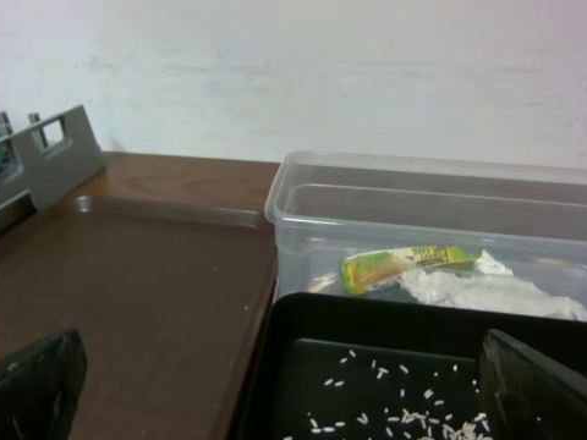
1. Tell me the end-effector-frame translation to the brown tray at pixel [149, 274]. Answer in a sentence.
The TCP reaches the brown tray at pixel [149, 274] after a tool-frame translation of 125 mm to the left, 141 mm down and 259 mm forward.
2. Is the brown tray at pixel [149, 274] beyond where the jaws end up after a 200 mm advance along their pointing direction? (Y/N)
Y.
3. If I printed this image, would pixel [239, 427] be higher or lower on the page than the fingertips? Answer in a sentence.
Pixel [239, 427] is lower in the image.
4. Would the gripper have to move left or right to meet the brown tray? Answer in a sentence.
In this image, the brown tray sits on the gripper's left.
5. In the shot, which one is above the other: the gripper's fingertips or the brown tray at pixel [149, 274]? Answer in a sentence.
The brown tray at pixel [149, 274] appears above the gripper's fingertips in the shot.
